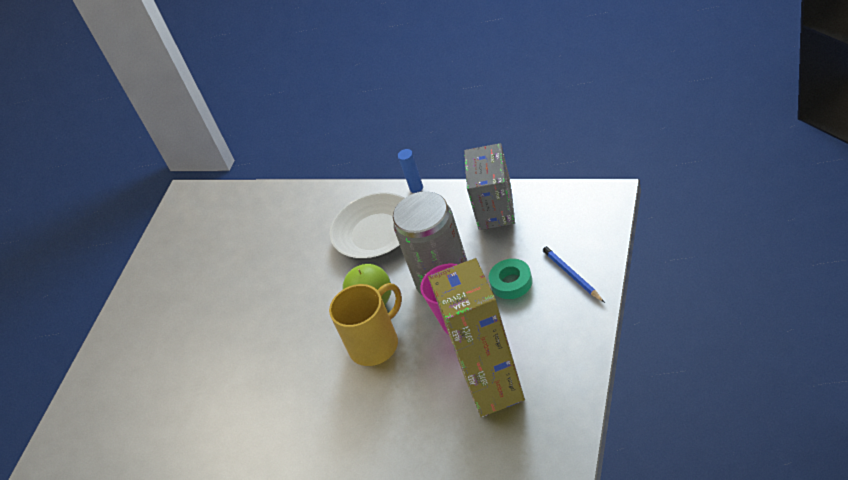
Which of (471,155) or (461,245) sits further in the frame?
(471,155)

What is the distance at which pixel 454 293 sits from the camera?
1250mm

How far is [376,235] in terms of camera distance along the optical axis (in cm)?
166.0

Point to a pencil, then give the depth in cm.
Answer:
(571, 273), 150.1 cm

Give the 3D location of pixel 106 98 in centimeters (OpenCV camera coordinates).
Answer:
(-106.9, -47.6, 343.9)

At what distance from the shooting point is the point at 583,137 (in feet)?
9.035

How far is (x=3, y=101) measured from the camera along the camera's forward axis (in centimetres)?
358.3

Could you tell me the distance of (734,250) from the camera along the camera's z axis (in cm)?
237.3

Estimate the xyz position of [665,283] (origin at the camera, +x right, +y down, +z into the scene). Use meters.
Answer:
(0.557, 0.100, 2.356)

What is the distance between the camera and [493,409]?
1376 mm

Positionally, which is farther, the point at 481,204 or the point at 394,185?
the point at 394,185

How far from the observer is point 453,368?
4.748ft

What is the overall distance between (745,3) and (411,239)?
1.930 m

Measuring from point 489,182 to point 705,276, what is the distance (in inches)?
38.48

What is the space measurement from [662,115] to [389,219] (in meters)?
1.304

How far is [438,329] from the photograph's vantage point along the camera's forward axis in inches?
59.12

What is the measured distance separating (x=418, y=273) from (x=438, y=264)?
3.9 cm

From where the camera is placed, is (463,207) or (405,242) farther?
(463,207)
